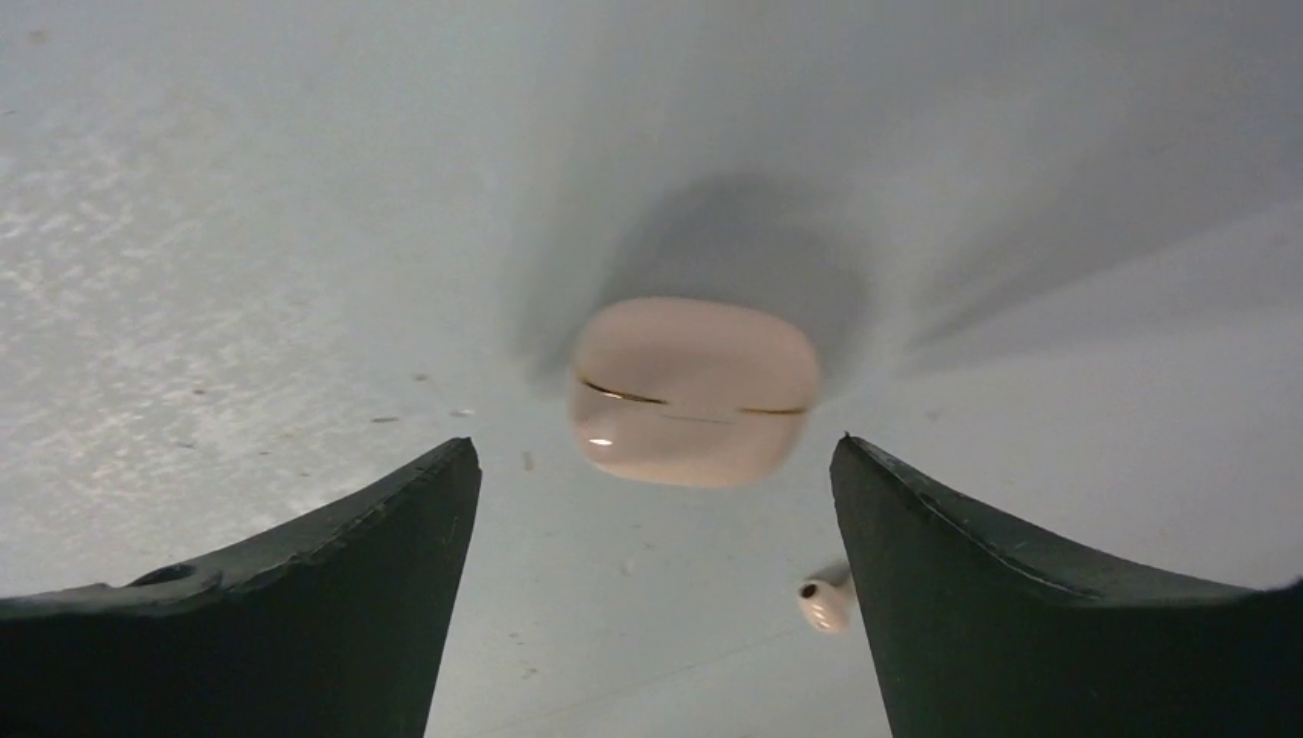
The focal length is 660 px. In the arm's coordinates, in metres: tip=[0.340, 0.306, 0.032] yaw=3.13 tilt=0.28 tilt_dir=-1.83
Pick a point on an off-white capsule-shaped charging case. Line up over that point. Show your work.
Off-white capsule-shaped charging case: at (693, 391)
Where the gripper would land: (654, 447)
Gap right in the picture ≈ 0.008 m
Gap up in the picture ≈ 0.017 m
Picture right, in the arm's axes = (cos(yaw), sin(yaw)) = (cos(3.13), sin(3.13)) = (-1.000, 0.012)
Picture up, in the arm's axes = (-sin(yaw), cos(yaw)) = (-0.012, -1.000)
Move = gap right * picture right + gap up * picture up = 0.008 * (-1.000, 0.012) + 0.017 * (-0.012, -1.000) = (-0.008, -0.017) m
Goal = tip + move = (0.340, 0.306) + (-0.008, -0.017) = (0.332, 0.289) m
Length of the move = sqrt((-0.008)^2 + (-0.017)^2) = 0.019 m
Lined up before moving (within 0.02 m)? 0.019 < 0.02, so yes
